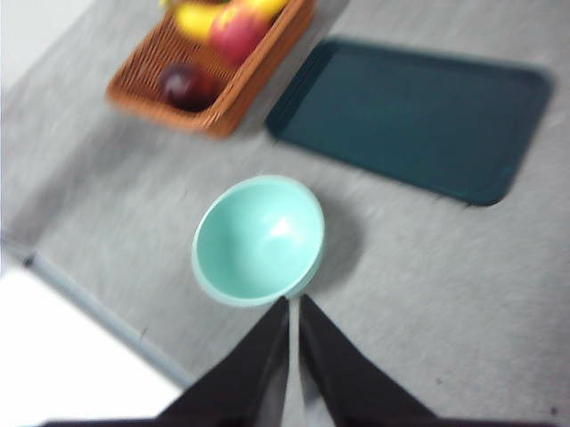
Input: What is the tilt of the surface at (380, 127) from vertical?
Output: 89 degrees
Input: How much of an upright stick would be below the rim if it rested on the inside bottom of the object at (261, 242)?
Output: 5.3cm
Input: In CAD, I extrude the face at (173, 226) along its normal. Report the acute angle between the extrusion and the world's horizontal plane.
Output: 90 degrees
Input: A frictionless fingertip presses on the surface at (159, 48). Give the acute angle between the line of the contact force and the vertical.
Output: 65 degrees
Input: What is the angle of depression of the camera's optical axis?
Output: 56 degrees
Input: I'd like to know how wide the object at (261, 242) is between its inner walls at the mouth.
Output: 11.4cm
